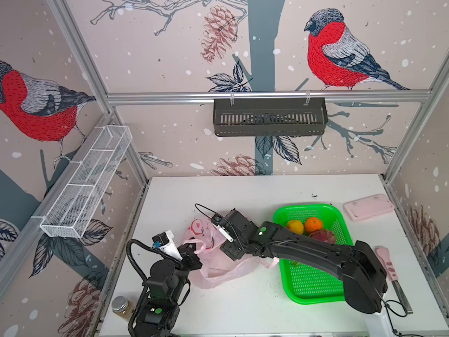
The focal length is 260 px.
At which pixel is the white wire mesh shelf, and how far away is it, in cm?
(81, 190), 77.6 cm
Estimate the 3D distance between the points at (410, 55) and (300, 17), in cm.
40.3
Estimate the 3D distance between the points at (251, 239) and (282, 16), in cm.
70.5
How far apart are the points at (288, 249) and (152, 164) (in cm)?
90.9
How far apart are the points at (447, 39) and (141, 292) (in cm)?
119.2
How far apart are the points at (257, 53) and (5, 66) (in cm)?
69.2
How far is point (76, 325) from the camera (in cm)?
80.3
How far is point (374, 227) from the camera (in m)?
1.07
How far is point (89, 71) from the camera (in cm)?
87.2
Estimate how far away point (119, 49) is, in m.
0.85
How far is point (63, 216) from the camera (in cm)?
71.0
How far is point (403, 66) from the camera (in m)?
0.91
